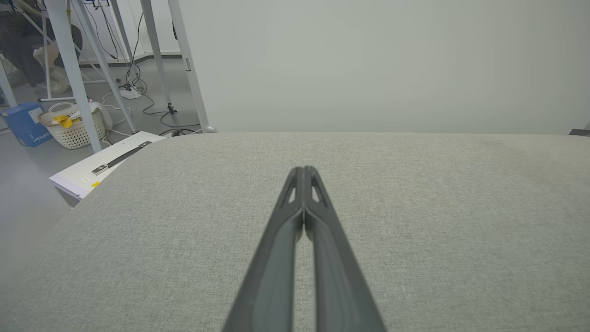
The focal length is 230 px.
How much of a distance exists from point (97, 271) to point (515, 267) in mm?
407

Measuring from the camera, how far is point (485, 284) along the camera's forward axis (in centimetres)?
19.5

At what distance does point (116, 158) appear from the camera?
664 mm

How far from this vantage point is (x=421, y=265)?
21.1 centimetres

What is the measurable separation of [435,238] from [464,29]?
0.499 meters

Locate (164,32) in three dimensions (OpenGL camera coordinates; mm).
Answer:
(-1219, 1189, -2059)

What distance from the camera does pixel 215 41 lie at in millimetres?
552

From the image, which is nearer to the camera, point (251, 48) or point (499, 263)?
point (499, 263)

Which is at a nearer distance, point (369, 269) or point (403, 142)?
point (369, 269)

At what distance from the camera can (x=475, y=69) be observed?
0.521 metres

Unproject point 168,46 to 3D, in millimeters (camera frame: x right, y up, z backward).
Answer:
(-1216, 1091, -2138)

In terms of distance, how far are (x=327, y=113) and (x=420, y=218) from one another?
0.426 metres

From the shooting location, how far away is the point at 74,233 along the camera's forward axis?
0.827 ft

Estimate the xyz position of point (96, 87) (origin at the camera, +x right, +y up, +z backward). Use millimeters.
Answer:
(-1503, 542, -1647)

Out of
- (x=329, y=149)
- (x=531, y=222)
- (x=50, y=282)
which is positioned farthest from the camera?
(x=329, y=149)

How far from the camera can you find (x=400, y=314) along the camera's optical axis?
0.592ft

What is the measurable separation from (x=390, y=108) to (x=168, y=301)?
0.609 metres

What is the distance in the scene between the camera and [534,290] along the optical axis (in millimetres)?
188

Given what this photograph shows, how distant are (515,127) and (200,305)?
2.702ft

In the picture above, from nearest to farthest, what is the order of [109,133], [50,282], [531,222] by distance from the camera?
[50,282]
[531,222]
[109,133]

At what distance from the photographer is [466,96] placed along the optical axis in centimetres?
55.9

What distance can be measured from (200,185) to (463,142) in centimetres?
44.8
